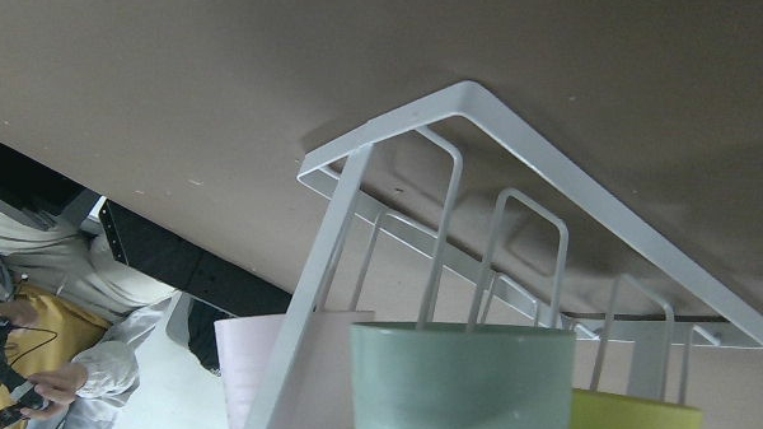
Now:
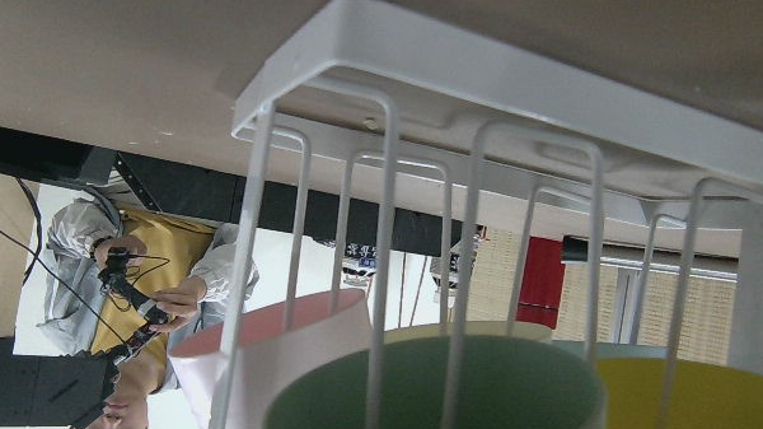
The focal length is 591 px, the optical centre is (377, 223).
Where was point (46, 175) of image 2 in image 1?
[29, 205]
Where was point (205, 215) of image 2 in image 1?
[164, 278]
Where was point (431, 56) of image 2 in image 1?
[505, 127]
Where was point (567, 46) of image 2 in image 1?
[574, 144]
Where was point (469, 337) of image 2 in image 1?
[475, 324]
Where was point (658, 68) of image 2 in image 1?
[618, 170]
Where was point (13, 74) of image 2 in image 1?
[126, 94]
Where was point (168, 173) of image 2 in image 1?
[144, 232]
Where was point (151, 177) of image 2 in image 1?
[128, 231]
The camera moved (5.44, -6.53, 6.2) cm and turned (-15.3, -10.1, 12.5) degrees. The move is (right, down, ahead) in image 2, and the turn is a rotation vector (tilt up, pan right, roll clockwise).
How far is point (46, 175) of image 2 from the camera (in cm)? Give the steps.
Same point in image 1: (29, 205)
Lens distortion: small
Corrected for the turn = (29, 205) rotated by (15.3, 10.1, -12.5) degrees = (137, 113)
Shift in x = 137 - 46 = 91 px
Pixels from centre = 137 - 377 = -240 px
Depth = (focal length * move right - pixels from centre * move ahead) / shift = (591 * 5.44 - (-240) * 6.2) / 91 = (3215.04 - (-1488)) / 91 = 4703.04 / 91 = 51.7 cm
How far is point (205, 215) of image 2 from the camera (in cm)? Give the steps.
Same point in image 1: (164, 278)
Lens distortion: small
Corrected for the turn = (164, 278) rotated by (15.3, 10.1, -12.5) degrees = (274, 153)
Shift in x = 274 - 205 = 69 px
Pixels from centre = 274 - 377 = -103 px
Depth = (focal length * move right - pixels from centre * move ahead) / shift = (591 * 5.44 - (-103) * 6.2) / 69 = (3215.04 - (-638.6)) / 69 = 3853.64 / 69 = 55.8 cm
